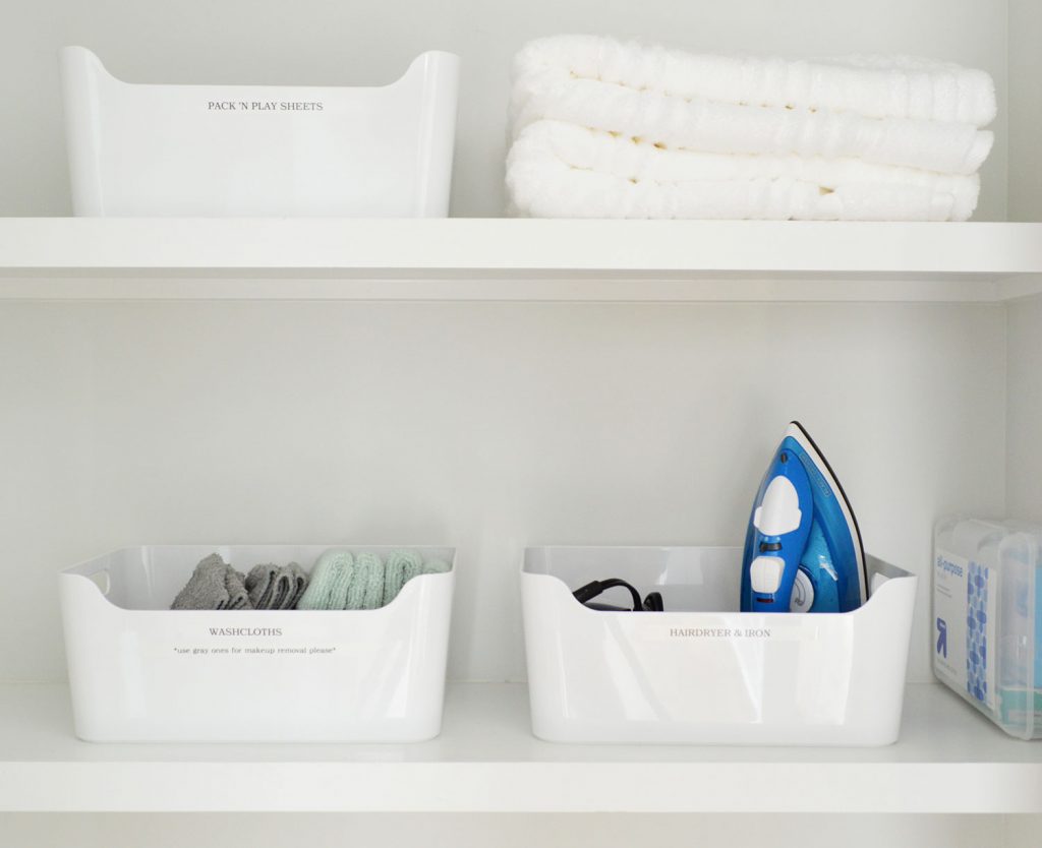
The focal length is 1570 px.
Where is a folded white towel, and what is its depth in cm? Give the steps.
Pixel: (776, 77)
Opposite edges: (518, 56), (993, 98)
Size in pixels = sqrt((993 - 518)**2 + (98 - 56)**2) = 477 px
True size ~ 39.7 cm
Distance = focal length * true size / size in pixels = 1570 * 39.7 / 477 = 130.7 cm
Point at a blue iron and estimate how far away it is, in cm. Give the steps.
Pixel: (801, 538)
Opposite edges: (795, 421), (806, 610)
Size in pixels = sqrt((806 - 795)**2 + (610 - 421)**2) = 189 px
True size ~ 16.9 cm
Distance = focal length * true size / size in pixels = 1570 * 16.9 / 189 = 140.4 cm
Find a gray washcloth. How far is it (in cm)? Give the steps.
Pixel: (213, 588)
Opposite edges: (177, 593), (244, 584)
Size in pixels = sqrt((244 - 177)**2 + (593 - 584)**2) = 68 px
True size ~ 5.9 cm
Distance = focal length * true size / size in pixels = 1570 * 5.9 / 68 = 136.2 cm
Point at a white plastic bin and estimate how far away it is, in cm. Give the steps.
Pixel: (262, 143)
Opposite edges: (68, 143), (452, 143)
Size in pixels = 452 - 68 = 384 px
True size ~ 32.2 cm
Distance = focal length * true size / size in pixels = 1570 * 32.2 / 384 = 131.7 cm
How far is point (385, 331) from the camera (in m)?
1.55
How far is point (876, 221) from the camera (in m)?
1.32
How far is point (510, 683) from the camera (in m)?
1.55
